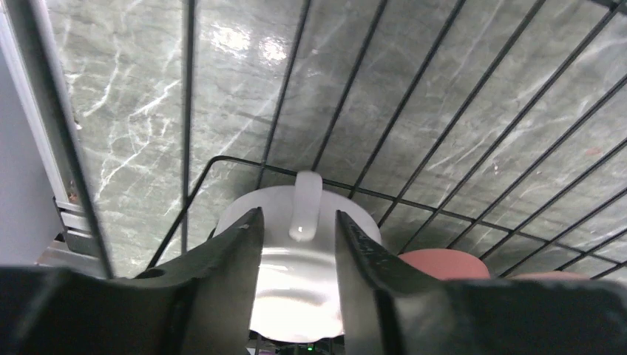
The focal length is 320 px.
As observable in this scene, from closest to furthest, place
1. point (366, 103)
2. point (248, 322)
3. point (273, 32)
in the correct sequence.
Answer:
point (248, 322) < point (273, 32) < point (366, 103)

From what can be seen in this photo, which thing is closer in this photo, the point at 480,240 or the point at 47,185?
the point at 480,240

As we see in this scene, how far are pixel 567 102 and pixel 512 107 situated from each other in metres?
0.026

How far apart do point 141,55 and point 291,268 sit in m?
0.130

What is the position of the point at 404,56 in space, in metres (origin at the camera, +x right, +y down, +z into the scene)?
(0.043, -0.058, 0.149)

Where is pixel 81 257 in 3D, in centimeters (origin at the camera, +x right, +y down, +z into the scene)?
(-24.1, 8.1, 32.9)

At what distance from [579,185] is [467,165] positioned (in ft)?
0.235

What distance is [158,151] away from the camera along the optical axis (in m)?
0.204

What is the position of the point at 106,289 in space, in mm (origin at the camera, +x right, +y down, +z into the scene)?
(-26, 14, 39)

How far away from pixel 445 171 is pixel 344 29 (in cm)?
10.5

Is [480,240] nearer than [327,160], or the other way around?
[327,160]

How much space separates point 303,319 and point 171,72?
0.475 ft

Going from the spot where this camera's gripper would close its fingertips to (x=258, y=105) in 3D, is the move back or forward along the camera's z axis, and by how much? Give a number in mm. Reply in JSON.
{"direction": "forward", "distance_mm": 25}

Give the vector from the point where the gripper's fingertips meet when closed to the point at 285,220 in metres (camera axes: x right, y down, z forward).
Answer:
(-0.007, 0.002, 0.003)

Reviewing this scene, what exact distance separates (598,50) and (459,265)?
0.426 ft

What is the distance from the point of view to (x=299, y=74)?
0.160 meters

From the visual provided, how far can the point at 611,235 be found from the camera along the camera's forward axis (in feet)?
0.724

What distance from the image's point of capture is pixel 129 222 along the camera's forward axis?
0.852ft

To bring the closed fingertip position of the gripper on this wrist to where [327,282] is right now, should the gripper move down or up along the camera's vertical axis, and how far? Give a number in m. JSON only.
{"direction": "down", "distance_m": 0.032}

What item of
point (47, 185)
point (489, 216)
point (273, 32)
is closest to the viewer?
point (273, 32)

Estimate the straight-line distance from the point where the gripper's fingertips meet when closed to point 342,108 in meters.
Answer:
0.064

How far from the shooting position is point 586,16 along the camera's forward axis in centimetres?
13.1

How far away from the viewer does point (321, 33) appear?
14.5 cm

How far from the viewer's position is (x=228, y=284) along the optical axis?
3.29 inches

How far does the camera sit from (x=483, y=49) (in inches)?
5.66

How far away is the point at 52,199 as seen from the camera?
0.279m

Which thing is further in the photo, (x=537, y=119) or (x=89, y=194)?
(x=89, y=194)
